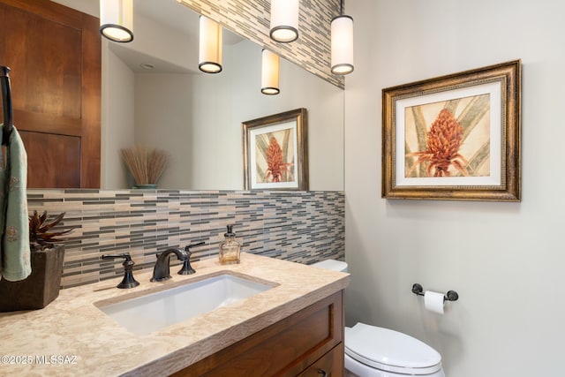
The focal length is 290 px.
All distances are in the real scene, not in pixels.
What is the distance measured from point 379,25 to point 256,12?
0.91m

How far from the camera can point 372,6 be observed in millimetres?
1921

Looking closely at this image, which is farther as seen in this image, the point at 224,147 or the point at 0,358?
the point at 224,147

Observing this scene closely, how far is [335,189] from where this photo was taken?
196 cm

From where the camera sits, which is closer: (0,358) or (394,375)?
(0,358)

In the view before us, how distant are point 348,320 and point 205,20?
199cm

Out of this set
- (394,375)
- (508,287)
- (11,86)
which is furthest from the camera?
(508,287)

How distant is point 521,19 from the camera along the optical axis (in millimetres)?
1427

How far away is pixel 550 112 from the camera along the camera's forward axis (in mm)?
1347

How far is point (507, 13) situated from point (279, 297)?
5.92ft

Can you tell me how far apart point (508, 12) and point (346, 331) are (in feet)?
6.09

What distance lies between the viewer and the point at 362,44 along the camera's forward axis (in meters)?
1.96

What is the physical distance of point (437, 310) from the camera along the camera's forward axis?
61.6 inches

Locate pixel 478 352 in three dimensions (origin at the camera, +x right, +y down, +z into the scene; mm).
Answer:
(1054, 881, 1532)

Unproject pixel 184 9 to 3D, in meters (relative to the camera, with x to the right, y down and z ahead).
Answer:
(-0.38, -0.69, 1.10)

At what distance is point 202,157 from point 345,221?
4.00ft

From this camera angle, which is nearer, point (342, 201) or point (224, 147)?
point (224, 147)

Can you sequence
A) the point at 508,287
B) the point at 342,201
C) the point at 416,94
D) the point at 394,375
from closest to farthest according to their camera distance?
1. the point at 394,375
2. the point at 508,287
3. the point at 416,94
4. the point at 342,201

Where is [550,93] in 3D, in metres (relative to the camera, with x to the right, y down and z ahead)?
(1.27, -0.45, 1.35)

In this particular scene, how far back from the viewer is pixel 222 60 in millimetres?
1251

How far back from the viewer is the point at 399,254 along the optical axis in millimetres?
1796

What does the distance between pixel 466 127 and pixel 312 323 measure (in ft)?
4.47

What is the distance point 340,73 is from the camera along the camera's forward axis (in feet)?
5.27
